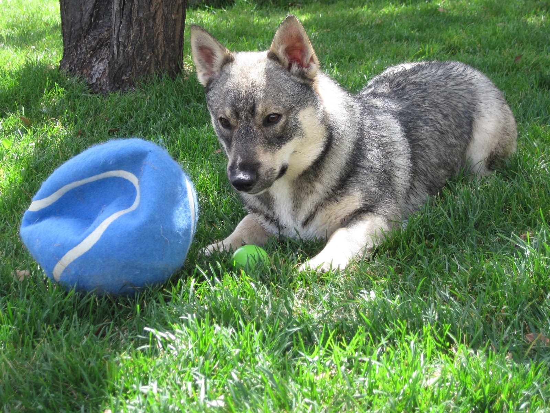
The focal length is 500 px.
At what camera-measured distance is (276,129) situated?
2850 millimetres

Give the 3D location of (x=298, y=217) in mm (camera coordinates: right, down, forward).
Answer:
(147, 68, 3139)

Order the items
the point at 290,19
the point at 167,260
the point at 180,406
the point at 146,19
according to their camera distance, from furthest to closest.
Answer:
the point at 146,19, the point at 290,19, the point at 167,260, the point at 180,406

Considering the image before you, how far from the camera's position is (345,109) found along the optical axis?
124 inches

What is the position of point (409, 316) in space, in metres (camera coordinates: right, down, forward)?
(0.58, 0.47, 2.16)

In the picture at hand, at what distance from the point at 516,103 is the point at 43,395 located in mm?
4583

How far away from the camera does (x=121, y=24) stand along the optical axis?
484cm

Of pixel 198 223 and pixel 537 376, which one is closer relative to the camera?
pixel 537 376

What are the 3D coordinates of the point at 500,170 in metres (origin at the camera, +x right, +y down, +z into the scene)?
(1.69, -0.27, 3.75)

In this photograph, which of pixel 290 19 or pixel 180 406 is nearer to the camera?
pixel 180 406

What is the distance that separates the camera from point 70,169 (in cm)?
241

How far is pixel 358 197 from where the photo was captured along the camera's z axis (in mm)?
3045

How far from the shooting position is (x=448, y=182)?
365 cm

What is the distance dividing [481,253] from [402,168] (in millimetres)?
937

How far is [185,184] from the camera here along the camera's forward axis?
2605 millimetres

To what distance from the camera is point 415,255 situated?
2760mm

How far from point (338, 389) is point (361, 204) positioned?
1.44 m

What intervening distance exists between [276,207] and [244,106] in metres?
0.70

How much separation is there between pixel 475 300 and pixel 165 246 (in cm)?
146

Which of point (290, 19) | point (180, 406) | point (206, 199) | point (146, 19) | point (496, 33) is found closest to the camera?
point (180, 406)

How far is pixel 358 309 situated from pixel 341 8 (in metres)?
7.36

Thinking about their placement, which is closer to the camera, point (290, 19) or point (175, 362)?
point (175, 362)

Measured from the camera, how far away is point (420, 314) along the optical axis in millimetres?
2154
